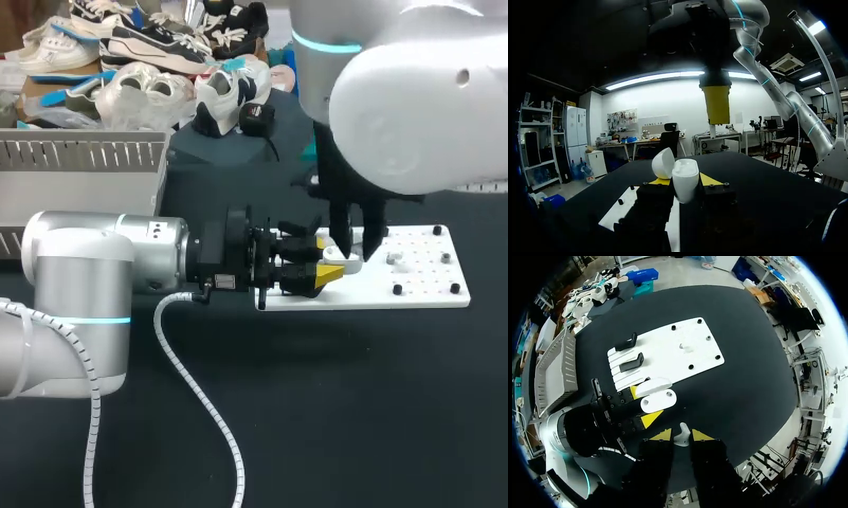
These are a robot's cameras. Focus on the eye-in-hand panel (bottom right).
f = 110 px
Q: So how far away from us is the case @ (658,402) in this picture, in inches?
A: 5.6
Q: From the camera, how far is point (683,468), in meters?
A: 0.272
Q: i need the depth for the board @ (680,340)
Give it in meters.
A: 0.275
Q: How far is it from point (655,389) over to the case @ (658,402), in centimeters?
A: 2.0
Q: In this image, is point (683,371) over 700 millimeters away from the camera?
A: no
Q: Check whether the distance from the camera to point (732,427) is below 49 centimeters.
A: yes
